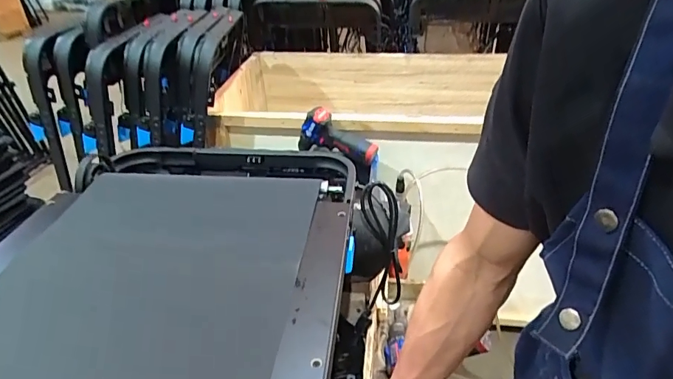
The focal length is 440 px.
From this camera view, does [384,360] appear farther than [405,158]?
No

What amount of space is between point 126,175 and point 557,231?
0.67 metres

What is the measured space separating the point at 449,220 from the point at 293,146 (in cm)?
50.8

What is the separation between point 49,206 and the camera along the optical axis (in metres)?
0.69

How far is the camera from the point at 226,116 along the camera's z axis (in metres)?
1.15

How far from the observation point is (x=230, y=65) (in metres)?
1.48

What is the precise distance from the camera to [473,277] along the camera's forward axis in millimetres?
431

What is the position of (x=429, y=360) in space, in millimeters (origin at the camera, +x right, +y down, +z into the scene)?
(101, 185, 466)

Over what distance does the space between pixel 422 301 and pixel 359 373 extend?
35.4 cm

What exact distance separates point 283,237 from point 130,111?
0.63 metres

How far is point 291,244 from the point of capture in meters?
0.74

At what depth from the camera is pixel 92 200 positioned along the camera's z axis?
0.70 m

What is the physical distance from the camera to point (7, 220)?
4.881 feet

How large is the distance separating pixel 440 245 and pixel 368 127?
455mm

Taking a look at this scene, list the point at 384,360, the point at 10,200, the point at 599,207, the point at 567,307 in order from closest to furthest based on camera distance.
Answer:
the point at 599,207
the point at 567,307
the point at 384,360
the point at 10,200

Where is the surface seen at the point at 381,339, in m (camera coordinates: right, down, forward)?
(0.091, 0.299, 0.862)

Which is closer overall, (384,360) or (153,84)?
(384,360)

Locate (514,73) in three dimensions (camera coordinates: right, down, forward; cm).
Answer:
(12.0, -7.8, 29.5)

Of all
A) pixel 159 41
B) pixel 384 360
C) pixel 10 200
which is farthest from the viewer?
pixel 10 200

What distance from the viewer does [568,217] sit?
0.29 meters

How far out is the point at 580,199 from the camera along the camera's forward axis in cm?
27.7

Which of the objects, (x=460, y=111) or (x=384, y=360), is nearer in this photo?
(x=384, y=360)

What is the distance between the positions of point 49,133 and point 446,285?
1.12m
